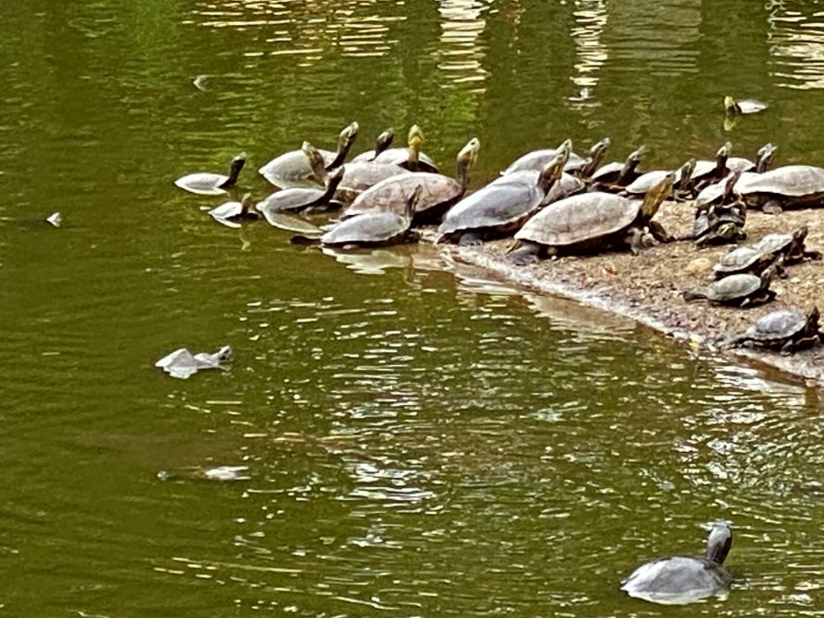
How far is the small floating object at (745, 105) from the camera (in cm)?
1293.8
